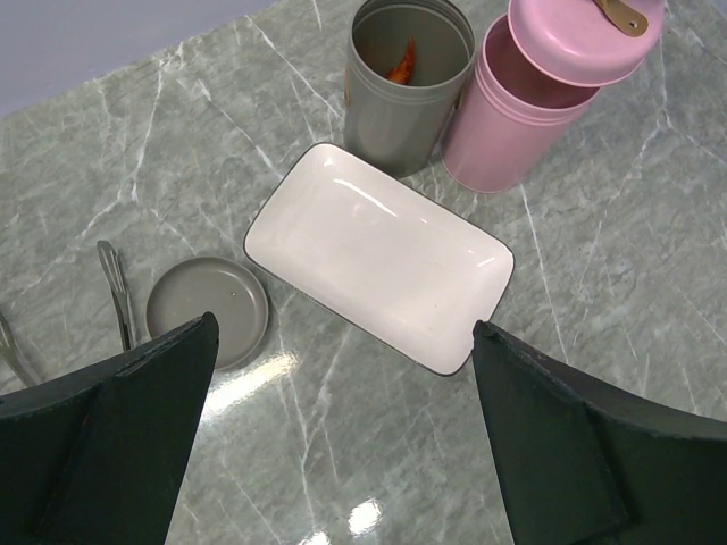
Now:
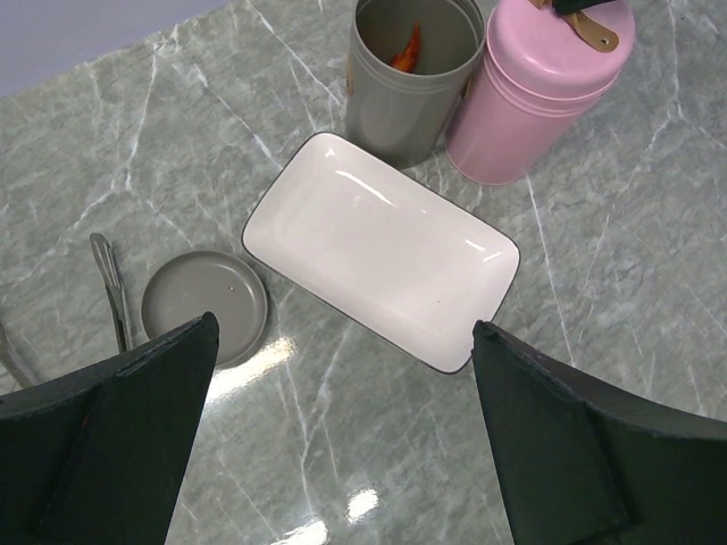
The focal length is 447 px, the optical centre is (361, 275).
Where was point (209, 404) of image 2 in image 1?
[211, 407]
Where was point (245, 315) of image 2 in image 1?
[247, 319]
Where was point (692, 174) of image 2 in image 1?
[682, 181]
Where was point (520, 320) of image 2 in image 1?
[516, 324]
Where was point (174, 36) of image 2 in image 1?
[179, 53]
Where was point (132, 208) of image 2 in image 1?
[137, 217]
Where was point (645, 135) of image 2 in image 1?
[635, 144]
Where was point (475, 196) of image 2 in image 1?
[470, 204]
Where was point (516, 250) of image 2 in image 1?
[510, 255]
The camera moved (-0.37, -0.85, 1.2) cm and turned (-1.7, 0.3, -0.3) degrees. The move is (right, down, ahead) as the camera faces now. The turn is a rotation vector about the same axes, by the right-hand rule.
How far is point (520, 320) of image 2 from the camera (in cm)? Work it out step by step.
Match in image 1: (516, 324)
Lens distortion: small
With the camera's turn undone = (516, 324) rotated by (1.7, -0.3, 0.3) degrees = (513, 311)
Disparity in y = 311 - 320 = -9 px, too small to triangulate
Depth ~ 46.1 cm
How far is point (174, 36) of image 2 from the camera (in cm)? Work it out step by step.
Match in image 1: (179, 53)
Lens distortion: small
With the camera's turn undone = (179, 53) rotated by (1.7, -0.3, 0.3) degrees = (175, 35)
Disparity in x = 175 - 174 = 1 px, too small to triangulate
Depth ~ 50.0 cm
